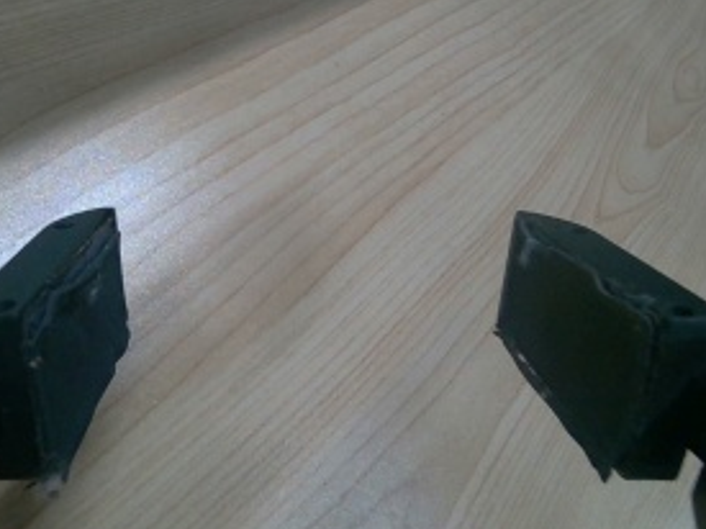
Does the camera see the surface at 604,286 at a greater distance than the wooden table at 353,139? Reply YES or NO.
NO

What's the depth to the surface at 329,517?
13.1 cm

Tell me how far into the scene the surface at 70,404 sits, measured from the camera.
7.6 cm

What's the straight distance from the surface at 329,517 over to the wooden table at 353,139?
11.1 cm

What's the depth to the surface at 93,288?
8.4 cm

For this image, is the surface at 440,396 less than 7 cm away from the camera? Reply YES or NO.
NO

